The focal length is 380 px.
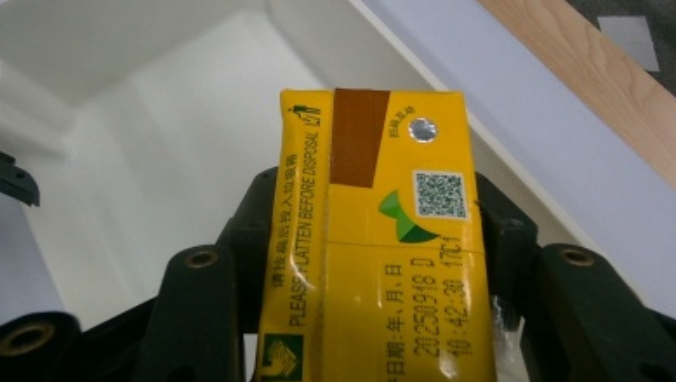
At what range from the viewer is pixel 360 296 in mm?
71

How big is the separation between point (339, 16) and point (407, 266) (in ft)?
0.567

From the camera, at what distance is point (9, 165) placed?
18.0cm

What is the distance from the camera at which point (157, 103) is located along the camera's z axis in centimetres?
26.6

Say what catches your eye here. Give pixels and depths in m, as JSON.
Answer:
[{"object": "carton", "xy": [381, 237], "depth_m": 0.075}]

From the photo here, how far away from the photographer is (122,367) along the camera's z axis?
63 mm

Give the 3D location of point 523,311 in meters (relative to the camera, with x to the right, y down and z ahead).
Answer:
(0.038, 0.025, 0.076)

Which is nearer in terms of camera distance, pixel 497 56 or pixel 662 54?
pixel 497 56

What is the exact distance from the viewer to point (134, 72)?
26.9cm

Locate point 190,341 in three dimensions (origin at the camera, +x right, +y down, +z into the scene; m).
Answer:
(-0.020, 0.021, 0.053)

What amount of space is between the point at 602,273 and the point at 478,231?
0.022 meters

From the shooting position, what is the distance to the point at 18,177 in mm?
180

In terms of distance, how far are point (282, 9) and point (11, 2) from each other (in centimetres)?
15.0

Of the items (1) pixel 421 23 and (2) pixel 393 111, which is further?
(1) pixel 421 23

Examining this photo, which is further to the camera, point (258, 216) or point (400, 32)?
point (400, 32)

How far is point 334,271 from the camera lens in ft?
0.238

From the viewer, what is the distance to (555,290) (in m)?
0.064

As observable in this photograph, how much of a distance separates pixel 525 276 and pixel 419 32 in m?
0.240
